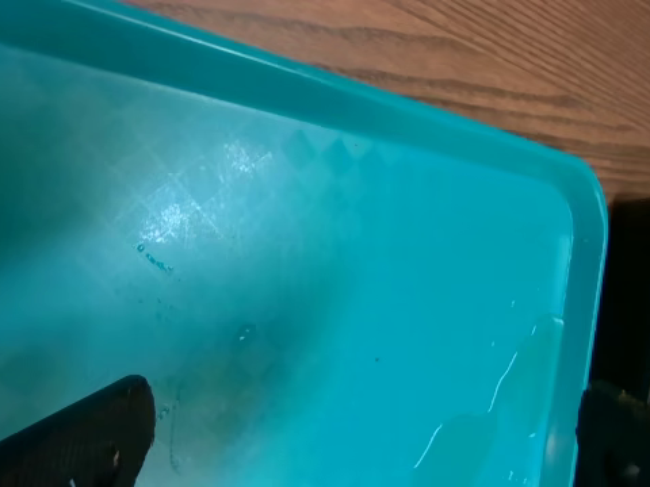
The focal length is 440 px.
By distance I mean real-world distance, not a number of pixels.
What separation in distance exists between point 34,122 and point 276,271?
0.091 m

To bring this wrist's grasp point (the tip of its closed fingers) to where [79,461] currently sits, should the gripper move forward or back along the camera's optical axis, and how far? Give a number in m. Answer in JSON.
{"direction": "back", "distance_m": 0.019}

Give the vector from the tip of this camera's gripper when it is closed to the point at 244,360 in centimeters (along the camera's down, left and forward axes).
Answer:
(1.1, 3.9, 7.9)

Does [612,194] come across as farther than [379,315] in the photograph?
Yes

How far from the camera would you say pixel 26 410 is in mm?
142

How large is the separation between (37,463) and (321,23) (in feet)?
0.564

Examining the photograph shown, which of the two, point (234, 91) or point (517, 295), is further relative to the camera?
point (517, 295)

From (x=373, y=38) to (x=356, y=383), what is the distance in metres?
0.155

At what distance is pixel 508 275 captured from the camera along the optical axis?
24.5 centimetres

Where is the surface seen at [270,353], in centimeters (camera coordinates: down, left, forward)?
(4.4, 2.1, 17.9)

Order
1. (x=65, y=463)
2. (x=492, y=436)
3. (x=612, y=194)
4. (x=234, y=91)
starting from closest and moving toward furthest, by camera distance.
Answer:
(x=65, y=463)
(x=234, y=91)
(x=492, y=436)
(x=612, y=194)

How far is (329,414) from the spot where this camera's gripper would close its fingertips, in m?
0.108

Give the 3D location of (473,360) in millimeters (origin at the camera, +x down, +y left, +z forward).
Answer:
(65, -82, 236)

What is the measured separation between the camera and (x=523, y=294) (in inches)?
9.94

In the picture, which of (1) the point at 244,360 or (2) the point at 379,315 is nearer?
(1) the point at 244,360

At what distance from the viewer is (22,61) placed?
0.442ft

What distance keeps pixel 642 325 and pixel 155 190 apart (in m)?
0.294

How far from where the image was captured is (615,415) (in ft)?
0.254

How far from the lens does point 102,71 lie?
14.4cm

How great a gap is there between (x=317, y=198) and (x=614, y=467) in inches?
5.33

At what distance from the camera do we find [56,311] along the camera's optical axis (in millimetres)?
144

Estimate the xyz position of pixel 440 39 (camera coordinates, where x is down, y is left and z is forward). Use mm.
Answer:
(-100, -57, 211)

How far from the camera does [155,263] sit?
0.156 m

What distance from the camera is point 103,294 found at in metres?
0.149

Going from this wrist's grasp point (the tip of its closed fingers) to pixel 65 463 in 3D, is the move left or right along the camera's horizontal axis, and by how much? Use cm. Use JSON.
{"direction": "left", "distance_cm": 4.9}

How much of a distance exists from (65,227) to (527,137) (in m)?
0.232

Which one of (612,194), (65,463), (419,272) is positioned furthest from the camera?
(612,194)
